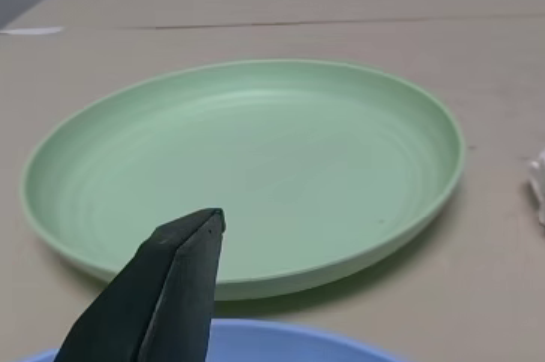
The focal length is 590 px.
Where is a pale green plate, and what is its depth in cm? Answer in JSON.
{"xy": [244, 163], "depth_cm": 29.9}
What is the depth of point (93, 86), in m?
0.41
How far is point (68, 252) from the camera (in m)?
0.22
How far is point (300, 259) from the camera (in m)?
0.23
